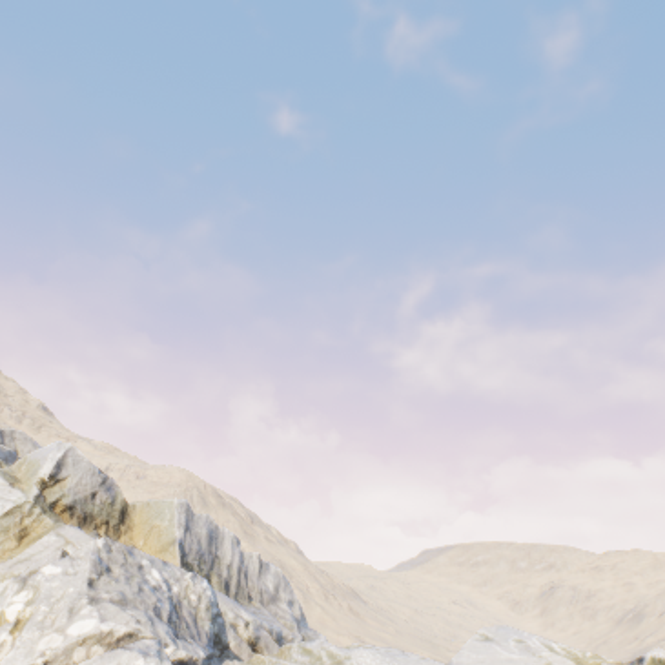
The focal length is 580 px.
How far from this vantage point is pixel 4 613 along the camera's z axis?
47.4ft

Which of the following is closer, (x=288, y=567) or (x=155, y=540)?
(x=155, y=540)

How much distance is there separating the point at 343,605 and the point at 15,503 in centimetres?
5440

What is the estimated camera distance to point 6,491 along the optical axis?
23309 millimetres

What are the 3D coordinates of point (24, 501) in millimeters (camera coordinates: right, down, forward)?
(-13418, 7428, 22785)

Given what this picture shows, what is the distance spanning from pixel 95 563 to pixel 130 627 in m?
3.17

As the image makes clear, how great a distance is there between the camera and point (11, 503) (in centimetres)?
2265

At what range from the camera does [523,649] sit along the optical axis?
17.7 meters

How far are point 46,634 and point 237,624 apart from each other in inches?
421

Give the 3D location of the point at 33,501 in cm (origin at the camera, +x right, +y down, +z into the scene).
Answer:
(-1311, 748, 2299)

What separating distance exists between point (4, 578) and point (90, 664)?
32.7 feet

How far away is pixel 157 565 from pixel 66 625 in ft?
21.5

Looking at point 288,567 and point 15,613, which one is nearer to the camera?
point 15,613

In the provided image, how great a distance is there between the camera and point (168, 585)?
65.0 ft

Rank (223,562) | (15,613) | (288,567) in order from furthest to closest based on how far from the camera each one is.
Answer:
(288,567)
(223,562)
(15,613)

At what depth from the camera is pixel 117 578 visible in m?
17.0

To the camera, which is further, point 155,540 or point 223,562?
point 223,562

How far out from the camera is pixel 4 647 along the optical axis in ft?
43.7

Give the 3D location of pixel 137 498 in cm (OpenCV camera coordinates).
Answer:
(-2666, 2283, 7370)

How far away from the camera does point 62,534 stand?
2160 cm

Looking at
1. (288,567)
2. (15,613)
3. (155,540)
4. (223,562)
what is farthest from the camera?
(288,567)

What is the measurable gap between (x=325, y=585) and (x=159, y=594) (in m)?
60.9

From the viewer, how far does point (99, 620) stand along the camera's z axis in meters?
13.8
